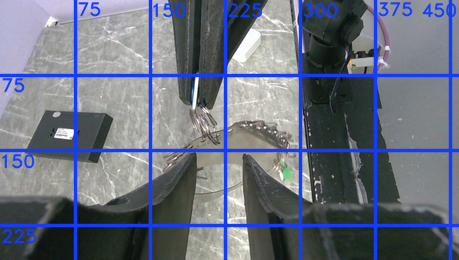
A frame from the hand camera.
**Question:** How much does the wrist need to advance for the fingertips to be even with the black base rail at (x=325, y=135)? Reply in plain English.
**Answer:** About 6 inches along the axis.

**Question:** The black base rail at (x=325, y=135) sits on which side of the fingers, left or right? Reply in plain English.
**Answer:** For the black base rail at (x=325, y=135), it's right.

